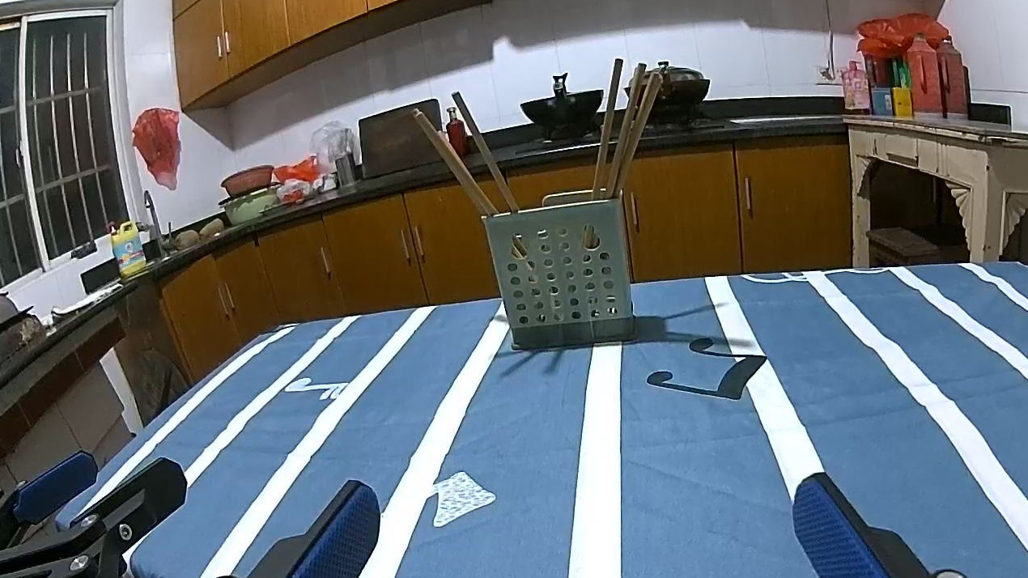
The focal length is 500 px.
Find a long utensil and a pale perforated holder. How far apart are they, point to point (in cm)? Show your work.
Long utensil: at (604, 146), depth ≈ 42.2 cm
Pale perforated holder: at (558, 256), depth ≈ 46.3 cm
Difference in the image plane ≈ 10.2 cm
Depth difference = 46.3 - 42.2 = 4.1 cm
Distance = √(difference in the image plane² + depth difference²) = √(10.2² + 4.1²) = 11.0 cm
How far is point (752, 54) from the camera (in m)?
1.78
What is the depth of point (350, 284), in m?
1.77
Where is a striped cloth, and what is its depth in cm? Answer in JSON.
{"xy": [590, 567], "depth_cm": 24.8}
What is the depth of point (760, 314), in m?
0.51
